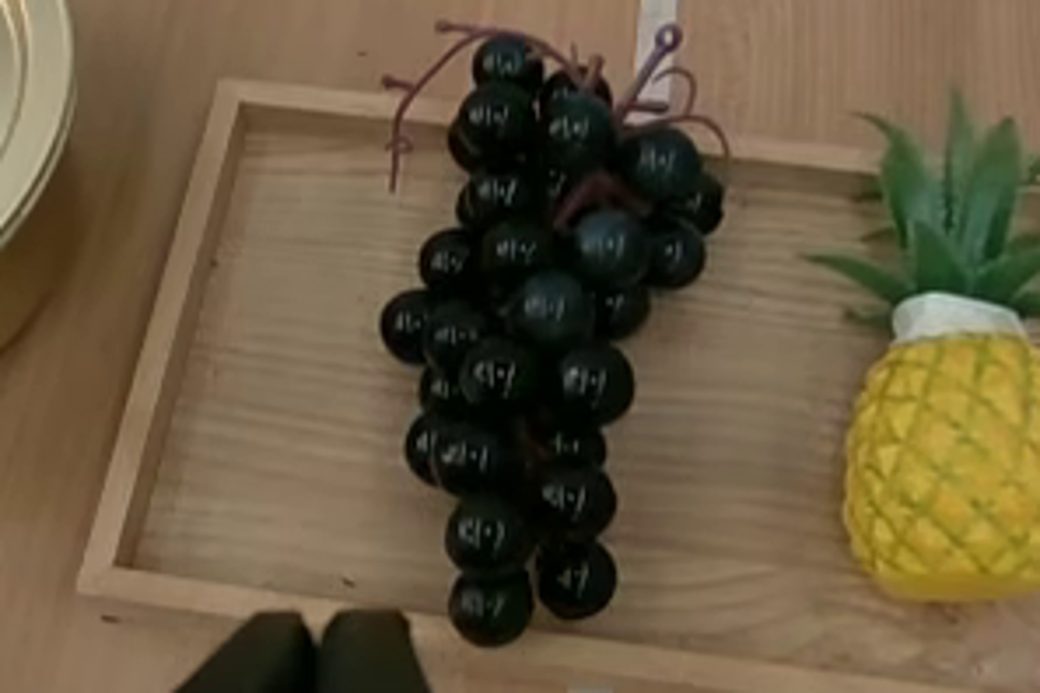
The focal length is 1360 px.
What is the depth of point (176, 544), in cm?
36.3
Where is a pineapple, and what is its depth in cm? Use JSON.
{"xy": [971, 491], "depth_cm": 30.5}
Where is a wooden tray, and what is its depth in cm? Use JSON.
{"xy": [264, 491], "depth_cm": 36.9}
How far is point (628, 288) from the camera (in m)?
0.353
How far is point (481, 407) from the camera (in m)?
0.334
